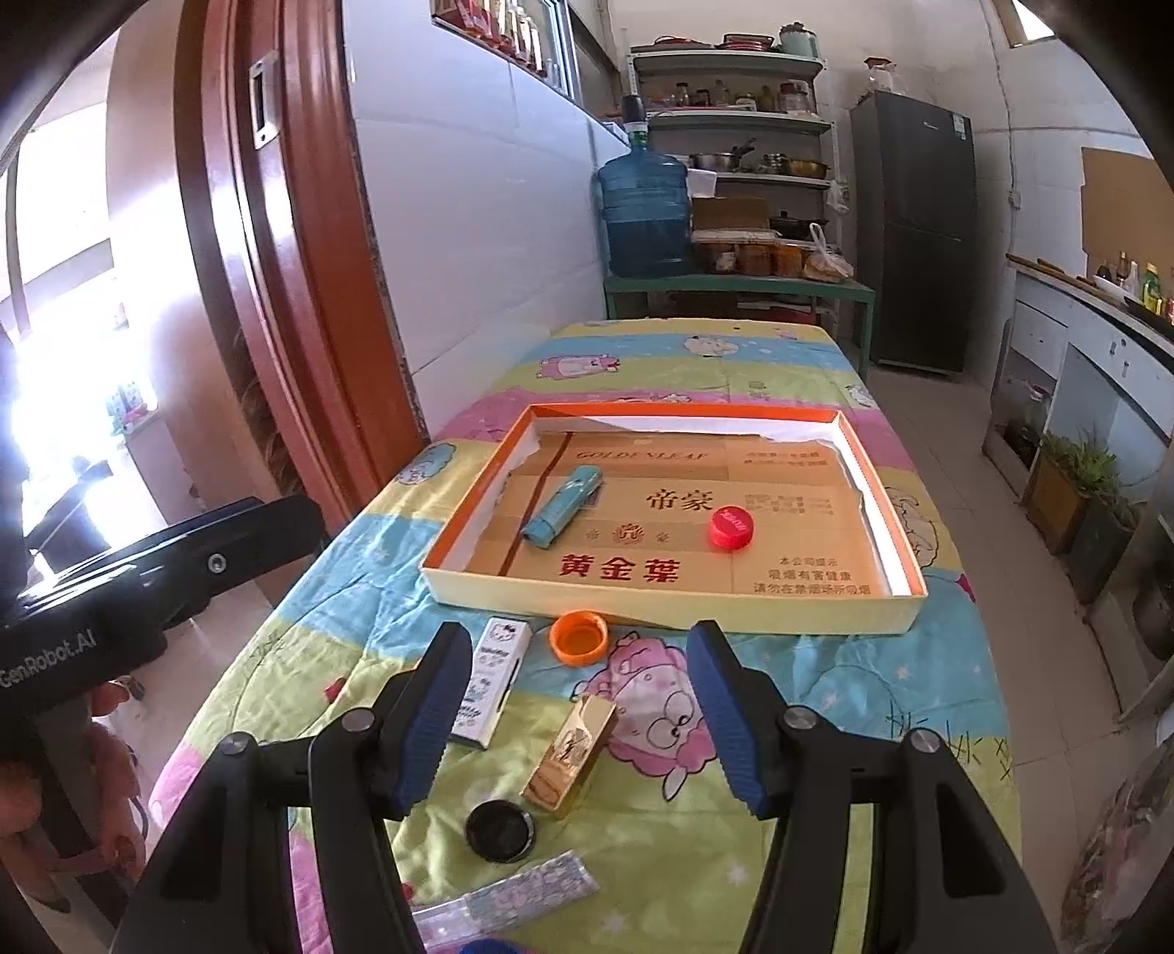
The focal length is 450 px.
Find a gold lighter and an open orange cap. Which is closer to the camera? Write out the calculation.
Gold lighter: at (573, 745), depth ≈ 18.0 cm
Open orange cap: at (578, 635), depth ≈ 24.4 cm
Comparison: 18.0 < 24.4
Closer: gold lighter
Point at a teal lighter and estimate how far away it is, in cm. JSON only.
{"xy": [563, 507], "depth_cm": 32.0}
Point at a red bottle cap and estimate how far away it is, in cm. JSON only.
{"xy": [732, 528], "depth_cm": 28.2}
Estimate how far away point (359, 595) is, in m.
0.293
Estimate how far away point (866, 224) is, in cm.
154.3
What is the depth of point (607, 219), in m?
1.121
